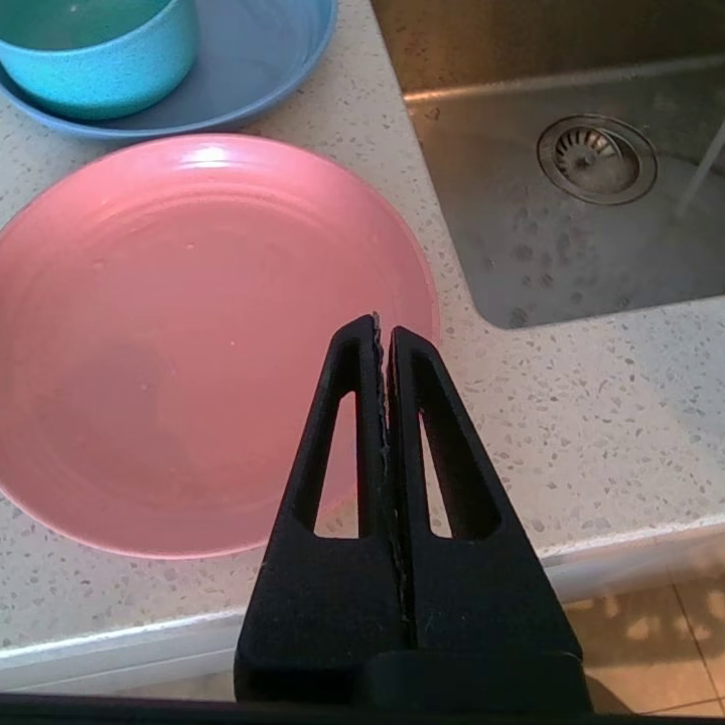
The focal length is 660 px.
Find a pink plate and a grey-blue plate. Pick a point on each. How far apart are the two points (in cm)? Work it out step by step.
Pink plate: at (170, 283), depth ~ 31.3 cm
Grey-blue plate: at (264, 36), depth ~ 39.3 cm
Gap in the image plane ~ 16.4 cm
Depth gap = 39.3 - 31.3 = 8.0 cm
Straight-line distance = sqrt(gap in the image plane**2 + depth gap**2) = sqrt(16.4**2 + 8.0**2) = 18.2 cm
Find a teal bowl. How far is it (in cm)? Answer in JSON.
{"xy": [94, 53], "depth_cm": 31.1}
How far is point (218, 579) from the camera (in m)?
0.26
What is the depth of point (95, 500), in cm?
25.8
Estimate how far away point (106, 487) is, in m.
0.27
